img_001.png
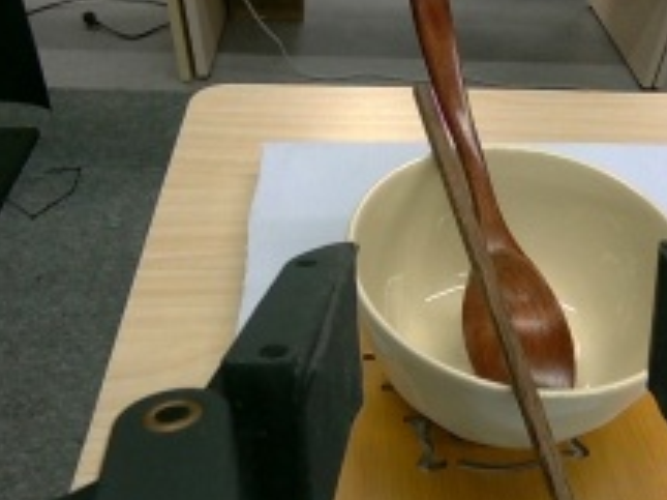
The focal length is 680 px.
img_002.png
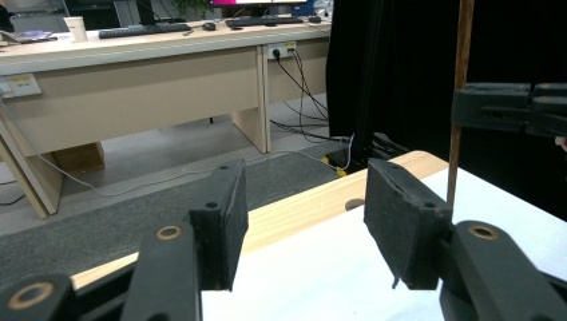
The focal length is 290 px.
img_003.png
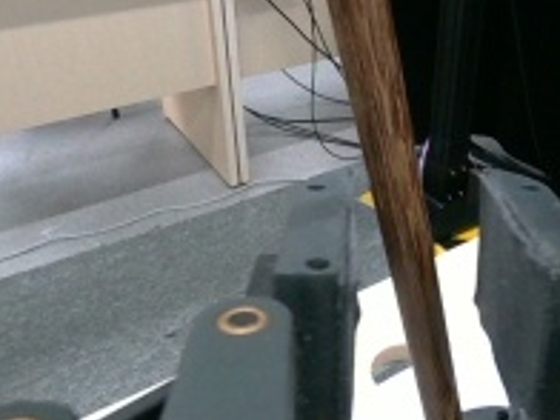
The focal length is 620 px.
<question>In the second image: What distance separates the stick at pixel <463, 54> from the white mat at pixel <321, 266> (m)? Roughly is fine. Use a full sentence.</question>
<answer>The 3D distance between the stick at pixel <463, 54> and the white mat at pixel <321, 266> comes to 0.3 m.</answer>
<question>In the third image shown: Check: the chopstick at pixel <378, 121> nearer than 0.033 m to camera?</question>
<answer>no</answer>
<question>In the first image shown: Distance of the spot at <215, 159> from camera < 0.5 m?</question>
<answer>yes</answer>
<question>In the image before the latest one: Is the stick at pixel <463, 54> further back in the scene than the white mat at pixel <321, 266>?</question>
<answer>no</answer>
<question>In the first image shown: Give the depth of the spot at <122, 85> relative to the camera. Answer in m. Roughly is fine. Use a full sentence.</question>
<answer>The spot at <122, 85> has a depth from the camera of 1.7 m.</answer>
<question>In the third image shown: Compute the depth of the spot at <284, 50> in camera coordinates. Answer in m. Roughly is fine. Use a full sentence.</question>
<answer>From where the picture was taken, the spot at <284, 50> is about 1.7 m away.</answer>
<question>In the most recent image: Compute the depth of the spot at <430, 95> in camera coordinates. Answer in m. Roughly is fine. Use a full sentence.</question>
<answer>The picture puts the spot at <430, 95> at a depth of 1.6 m.</answer>
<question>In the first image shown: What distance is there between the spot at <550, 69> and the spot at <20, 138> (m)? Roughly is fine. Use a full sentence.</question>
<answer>The spot at <20, 138> lies at a distance from the spot at <550, 69> of about 1.3 m.</answer>
